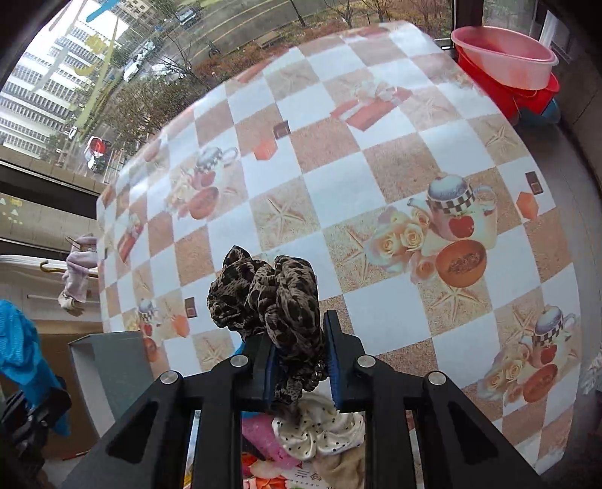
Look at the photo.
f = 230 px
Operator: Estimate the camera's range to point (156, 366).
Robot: 280mm
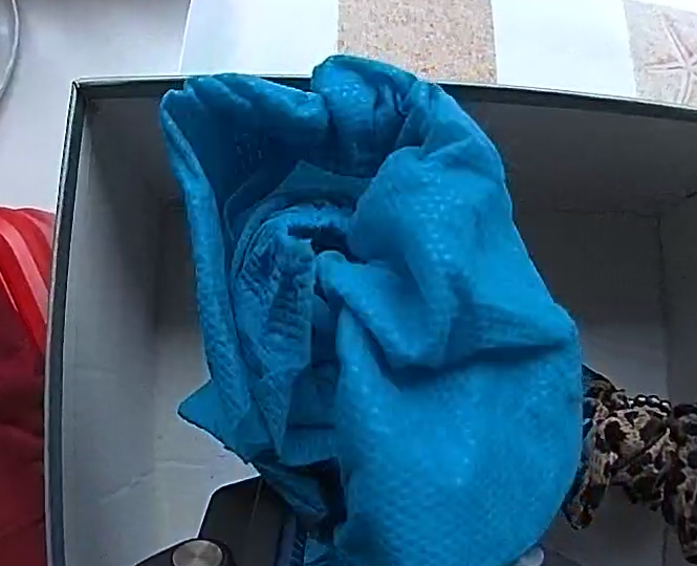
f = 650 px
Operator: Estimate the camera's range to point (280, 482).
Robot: 83mm
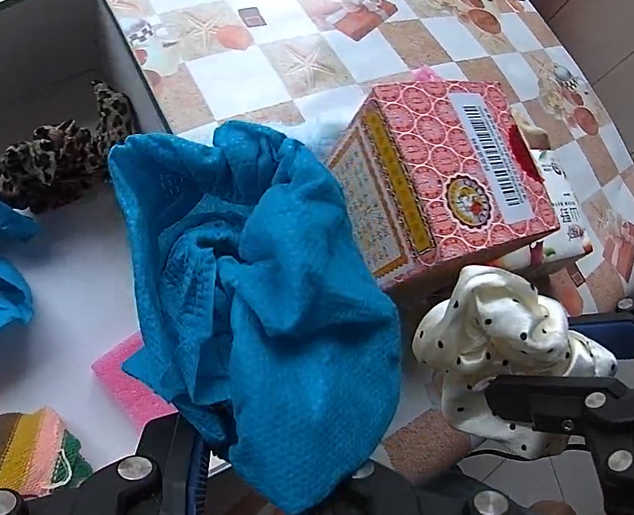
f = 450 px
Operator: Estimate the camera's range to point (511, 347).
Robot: 139mm
